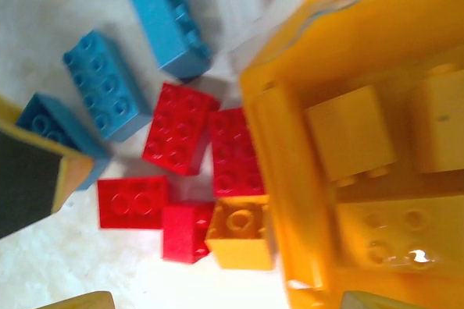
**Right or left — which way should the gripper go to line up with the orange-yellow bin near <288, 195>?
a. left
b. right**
b.

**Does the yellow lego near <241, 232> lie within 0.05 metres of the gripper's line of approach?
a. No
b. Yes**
b.

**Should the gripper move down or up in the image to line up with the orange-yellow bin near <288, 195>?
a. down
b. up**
b.

